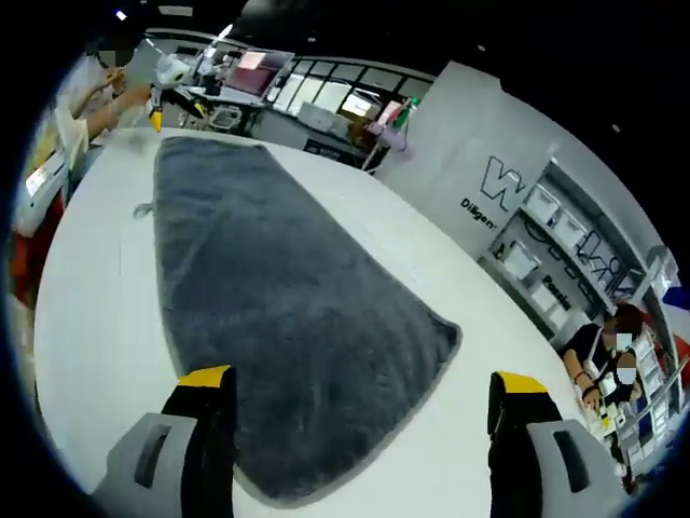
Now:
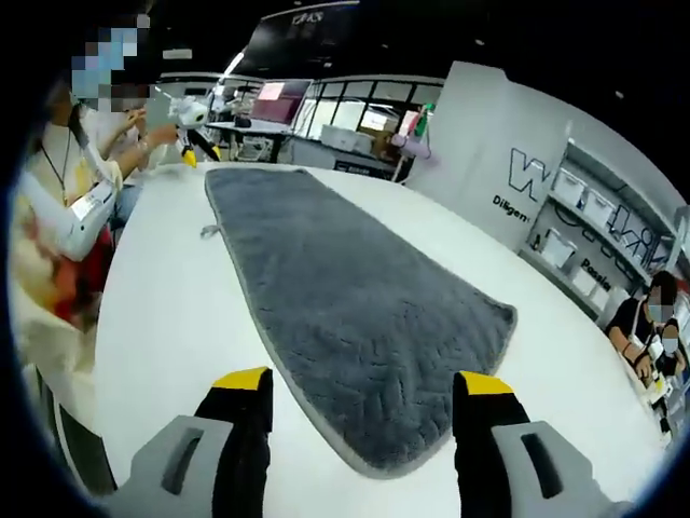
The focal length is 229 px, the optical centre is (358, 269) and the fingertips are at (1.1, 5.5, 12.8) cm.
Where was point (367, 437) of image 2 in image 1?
[262, 464]
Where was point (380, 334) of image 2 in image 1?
[294, 347]
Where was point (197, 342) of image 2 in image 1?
[108, 341]
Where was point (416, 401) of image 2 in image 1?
[320, 430]
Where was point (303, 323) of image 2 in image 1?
[206, 329]
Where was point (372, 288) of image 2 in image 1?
[298, 291]
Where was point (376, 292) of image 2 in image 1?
[302, 296]
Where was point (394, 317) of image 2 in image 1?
[315, 329]
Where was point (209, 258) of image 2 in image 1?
[135, 241]
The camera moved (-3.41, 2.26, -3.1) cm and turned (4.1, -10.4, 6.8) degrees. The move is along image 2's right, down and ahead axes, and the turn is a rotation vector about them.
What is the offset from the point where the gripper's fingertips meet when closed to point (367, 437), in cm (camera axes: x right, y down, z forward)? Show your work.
Same point in image 1: (262, 464)
Lens distortion: too large to triangulate
Depth ≈ 12.4 cm
Right of the camera ≈ 0.6 cm
Down from the camera ≈ 11.4 cm
Offset = (right, down, depth) - fingertips = (0.6, 11.4, 12.4) - (1.1, 5.5, 12.8) = (-0.5, 5.9, -0.4) cm
Would closing now pinch that exact spot? no
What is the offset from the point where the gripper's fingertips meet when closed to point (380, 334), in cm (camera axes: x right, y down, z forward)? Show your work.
Same point in image 1: (294, 347)
Lens distortion: too large to triangulate
Depth ≈ 21.2 cm
Right of the camera ≈ 2.1 cm
Down from the camera ≈ 6.2 cm
Offset = (right, down, depth) - fingertips = (2.1, 6.2, 21.2) - (1.1, 5.5, 12.8) = (1.0, 0.7, 8.4) cm
Would closing now pinch that exact spot? no
